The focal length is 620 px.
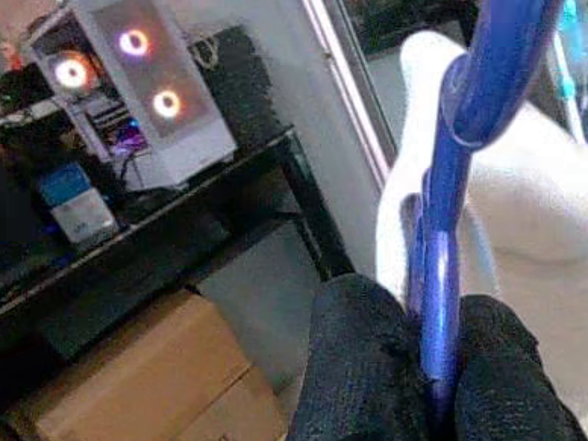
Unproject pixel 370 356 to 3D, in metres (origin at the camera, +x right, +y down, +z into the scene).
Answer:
(0.009, 0.016, 0.070)

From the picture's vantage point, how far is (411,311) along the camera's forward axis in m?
0.088

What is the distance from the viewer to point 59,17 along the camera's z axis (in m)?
1.403

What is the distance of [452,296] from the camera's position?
76 millimetres

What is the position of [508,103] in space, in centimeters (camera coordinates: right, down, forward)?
(2.3, -1.3, 6.4)

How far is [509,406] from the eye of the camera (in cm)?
6.3

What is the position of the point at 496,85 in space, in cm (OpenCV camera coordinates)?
(2.1, -1.4, 6.3)

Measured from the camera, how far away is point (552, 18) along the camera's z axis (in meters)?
0.060

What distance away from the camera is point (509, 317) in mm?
83

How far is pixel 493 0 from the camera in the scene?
6.1cm

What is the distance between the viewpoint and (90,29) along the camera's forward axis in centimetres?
134.7

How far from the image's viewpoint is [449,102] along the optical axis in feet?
0.229
